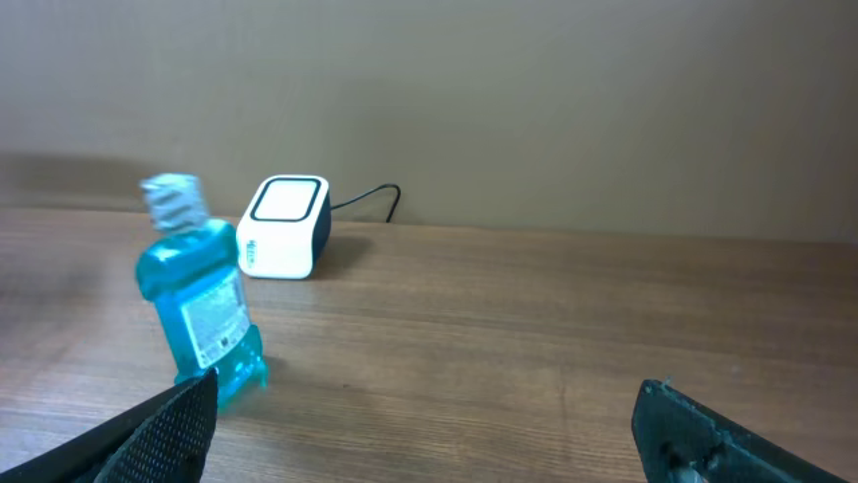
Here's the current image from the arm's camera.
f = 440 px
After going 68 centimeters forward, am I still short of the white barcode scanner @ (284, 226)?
No
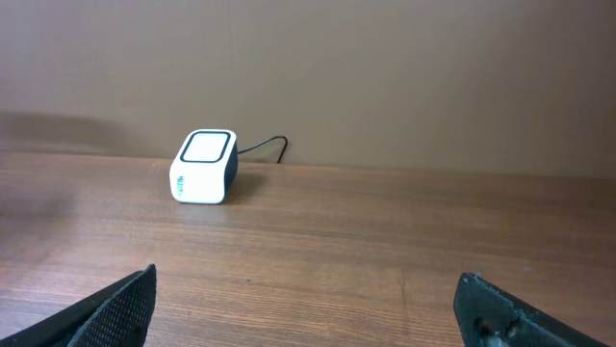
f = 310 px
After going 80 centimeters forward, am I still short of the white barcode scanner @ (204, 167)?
No
